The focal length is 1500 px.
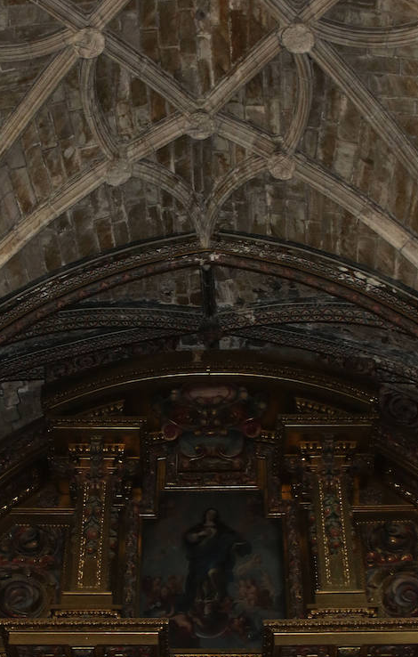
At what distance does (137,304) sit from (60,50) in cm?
301

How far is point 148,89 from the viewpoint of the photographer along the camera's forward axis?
14866 millimetres

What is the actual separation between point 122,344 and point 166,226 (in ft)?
5.04

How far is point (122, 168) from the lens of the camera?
1499 centimetres

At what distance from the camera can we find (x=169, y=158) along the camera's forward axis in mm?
15235

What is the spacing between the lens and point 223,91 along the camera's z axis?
14.8 m

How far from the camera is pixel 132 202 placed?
1535cm

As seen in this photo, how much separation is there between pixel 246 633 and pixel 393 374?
3.31 metres

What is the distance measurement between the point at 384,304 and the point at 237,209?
1856 mm

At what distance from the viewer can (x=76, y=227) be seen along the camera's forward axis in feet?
49.7

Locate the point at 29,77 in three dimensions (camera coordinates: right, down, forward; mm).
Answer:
(-1706, -2387, 14410)

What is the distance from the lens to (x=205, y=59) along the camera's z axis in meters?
14.8

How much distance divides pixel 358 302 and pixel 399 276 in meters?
0.57

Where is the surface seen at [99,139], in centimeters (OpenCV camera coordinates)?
(-108, -186, 1488)

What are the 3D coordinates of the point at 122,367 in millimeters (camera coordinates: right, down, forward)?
(-949, 424, 16417)

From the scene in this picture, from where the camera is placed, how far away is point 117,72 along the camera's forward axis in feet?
48.3

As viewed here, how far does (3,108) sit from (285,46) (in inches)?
108

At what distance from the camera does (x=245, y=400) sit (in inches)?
642
